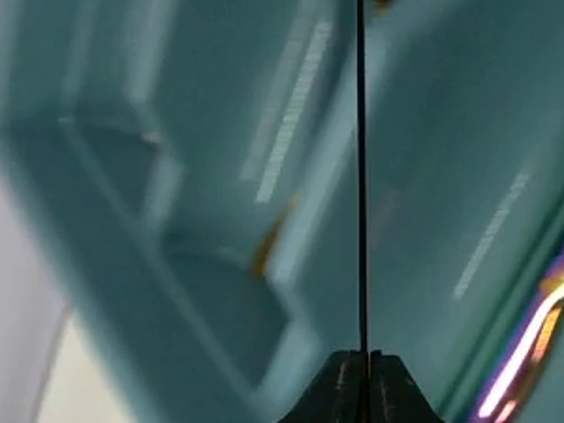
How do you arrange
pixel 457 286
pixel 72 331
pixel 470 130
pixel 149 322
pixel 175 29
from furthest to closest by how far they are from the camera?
pixel 72 331 → pixel 149 322 → pixel 175 29 → pixel 457 286 → pixel 470 130

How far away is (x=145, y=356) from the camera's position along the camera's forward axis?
0.322 meters

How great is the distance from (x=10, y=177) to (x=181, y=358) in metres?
0.159

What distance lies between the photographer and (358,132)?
0.710 ft

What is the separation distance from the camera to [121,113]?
0.449 meters

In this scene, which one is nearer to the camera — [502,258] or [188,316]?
[502,258]

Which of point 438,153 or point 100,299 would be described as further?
point 100,299

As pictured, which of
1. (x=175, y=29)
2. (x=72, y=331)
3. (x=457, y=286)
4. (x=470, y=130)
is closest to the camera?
(x=470, y=130)

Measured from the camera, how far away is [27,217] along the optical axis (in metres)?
0.398

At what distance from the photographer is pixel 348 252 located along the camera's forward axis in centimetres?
25.1

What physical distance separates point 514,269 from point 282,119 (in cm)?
13.8

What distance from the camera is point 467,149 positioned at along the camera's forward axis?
238 millimetres

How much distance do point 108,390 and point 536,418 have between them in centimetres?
38.2

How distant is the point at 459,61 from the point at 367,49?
0.093ft

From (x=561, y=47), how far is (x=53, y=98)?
1.007 feet

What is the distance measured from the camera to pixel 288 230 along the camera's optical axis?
248 mm

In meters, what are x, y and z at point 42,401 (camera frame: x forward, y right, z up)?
(0.680, -0.214, -0.171)

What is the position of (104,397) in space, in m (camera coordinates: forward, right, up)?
(0.568, -0.133, -0.141)

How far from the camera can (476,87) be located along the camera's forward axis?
224 millimetres

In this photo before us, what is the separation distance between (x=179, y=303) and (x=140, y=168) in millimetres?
107

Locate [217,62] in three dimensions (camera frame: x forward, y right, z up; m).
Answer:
(0.328, -0.027, 0.063)

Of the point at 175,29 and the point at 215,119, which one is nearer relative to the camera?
the point at 175,29

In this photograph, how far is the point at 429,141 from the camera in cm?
23.1
